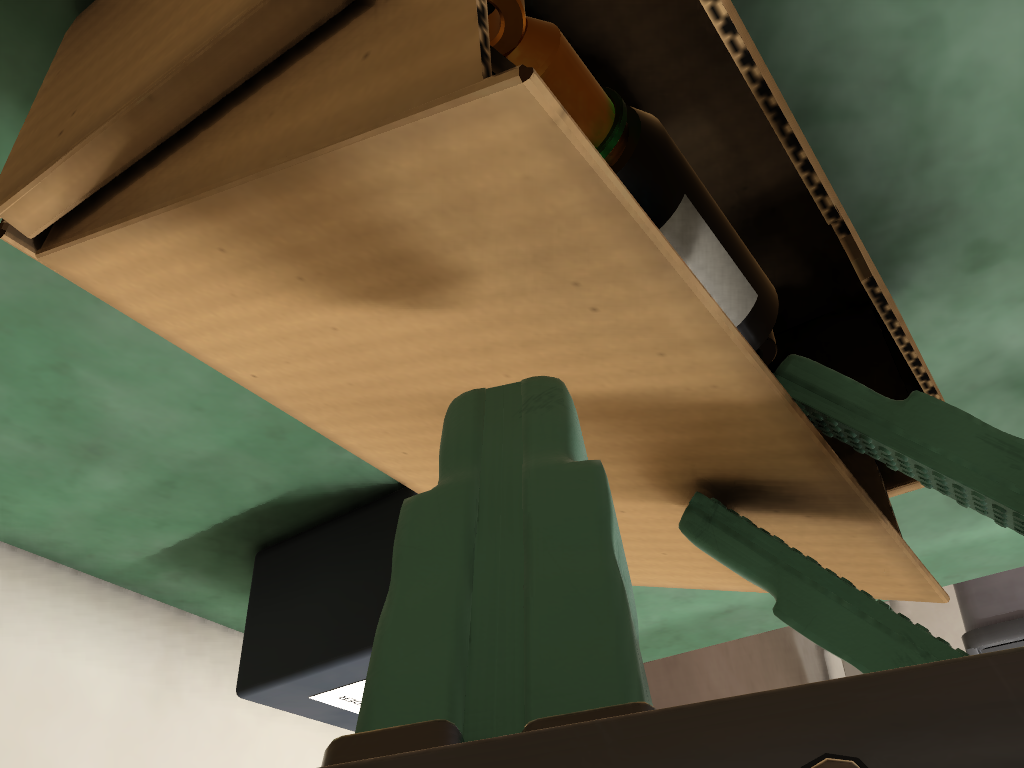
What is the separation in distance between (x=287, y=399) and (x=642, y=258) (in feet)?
0.396

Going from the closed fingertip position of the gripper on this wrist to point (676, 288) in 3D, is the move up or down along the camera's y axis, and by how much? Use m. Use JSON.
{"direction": "up", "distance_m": 0.024}

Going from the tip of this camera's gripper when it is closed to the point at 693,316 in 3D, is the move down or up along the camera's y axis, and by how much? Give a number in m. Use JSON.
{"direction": "up", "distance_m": 0.020}

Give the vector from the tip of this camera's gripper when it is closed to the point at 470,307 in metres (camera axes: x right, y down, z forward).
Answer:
(-0.009, -0.022, 0.015)

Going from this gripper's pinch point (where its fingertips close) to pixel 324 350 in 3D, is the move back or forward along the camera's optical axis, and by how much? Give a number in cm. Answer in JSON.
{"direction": "forward", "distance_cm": 4.7}

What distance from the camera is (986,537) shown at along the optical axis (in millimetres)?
482

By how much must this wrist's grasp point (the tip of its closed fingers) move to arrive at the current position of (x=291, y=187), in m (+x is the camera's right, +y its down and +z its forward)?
(-0.036, -0.040, -0.006)

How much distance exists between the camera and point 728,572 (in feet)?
0.901

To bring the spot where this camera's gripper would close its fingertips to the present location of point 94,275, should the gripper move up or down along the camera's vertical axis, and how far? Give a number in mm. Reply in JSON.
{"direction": "up", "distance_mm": 31}

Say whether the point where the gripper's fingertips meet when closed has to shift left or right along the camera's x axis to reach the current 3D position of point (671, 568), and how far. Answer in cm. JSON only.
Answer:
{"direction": "right", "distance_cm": 4.9}

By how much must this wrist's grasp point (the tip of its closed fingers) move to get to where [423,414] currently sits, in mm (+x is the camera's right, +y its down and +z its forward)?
(-22, -1, 66)

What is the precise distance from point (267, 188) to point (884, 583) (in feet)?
0.641

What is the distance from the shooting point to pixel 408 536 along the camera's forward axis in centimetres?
11.3

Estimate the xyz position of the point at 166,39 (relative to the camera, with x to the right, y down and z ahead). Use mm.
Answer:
(-63, -63, 167)

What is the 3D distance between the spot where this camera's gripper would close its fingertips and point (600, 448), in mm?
63

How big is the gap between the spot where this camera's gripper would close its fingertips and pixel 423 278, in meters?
0.033

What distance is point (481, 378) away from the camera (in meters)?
0.193

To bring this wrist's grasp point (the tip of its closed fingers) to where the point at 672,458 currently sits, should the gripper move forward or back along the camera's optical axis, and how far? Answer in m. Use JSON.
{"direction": "forward", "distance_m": 0.055}

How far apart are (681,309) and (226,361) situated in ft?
0.385

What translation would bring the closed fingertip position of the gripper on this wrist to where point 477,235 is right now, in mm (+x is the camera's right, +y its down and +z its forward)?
(-7, -32, -7)
